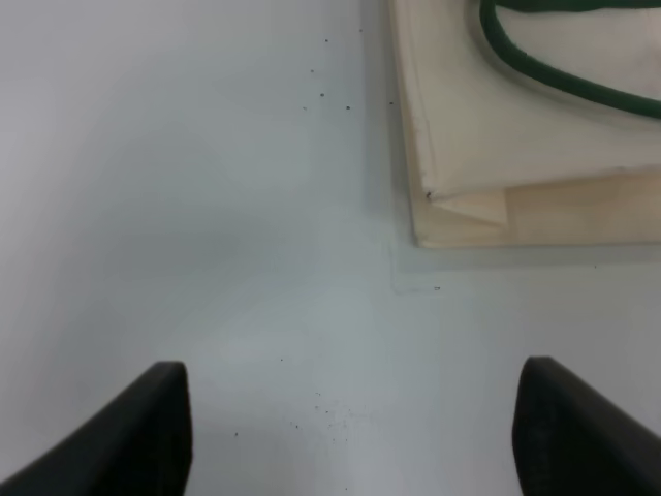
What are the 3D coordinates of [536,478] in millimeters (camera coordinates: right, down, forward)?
(36, 41, 113)

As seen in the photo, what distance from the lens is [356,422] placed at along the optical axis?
361mm

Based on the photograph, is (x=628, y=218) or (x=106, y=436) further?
(x=628, y=218)

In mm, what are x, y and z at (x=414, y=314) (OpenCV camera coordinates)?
(49, 40, 395)

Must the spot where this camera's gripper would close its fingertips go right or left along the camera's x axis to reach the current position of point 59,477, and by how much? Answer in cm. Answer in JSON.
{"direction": "left", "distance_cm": 3.9}

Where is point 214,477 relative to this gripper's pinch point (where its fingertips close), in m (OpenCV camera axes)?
(-0.069, 0.092, 0.218)

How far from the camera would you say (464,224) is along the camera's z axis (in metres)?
0.411

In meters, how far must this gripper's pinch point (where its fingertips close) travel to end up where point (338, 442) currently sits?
0.243

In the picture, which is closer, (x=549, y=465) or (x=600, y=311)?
(x=549, y=465)

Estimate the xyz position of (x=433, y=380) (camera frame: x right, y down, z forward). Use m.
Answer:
(0.058, 0.077, 0.375)

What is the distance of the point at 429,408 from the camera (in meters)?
0.367

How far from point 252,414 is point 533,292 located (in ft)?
0.637

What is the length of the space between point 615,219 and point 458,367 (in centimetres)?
15.2

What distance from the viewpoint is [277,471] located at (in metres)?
0.345

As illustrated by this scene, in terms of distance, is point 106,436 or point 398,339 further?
point 398,339

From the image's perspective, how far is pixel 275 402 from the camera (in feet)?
1.193

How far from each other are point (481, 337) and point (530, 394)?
28.2 cm

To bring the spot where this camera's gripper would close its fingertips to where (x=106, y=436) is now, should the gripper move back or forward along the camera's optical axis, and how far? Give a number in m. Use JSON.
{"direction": "back", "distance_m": 0.032}

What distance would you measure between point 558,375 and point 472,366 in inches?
10.87

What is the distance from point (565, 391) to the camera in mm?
105

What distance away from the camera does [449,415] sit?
1.199 feet

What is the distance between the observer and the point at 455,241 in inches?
16.13

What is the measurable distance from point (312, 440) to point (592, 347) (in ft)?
0.598

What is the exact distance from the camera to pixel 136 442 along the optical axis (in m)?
0.095

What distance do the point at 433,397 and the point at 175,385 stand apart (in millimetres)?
280
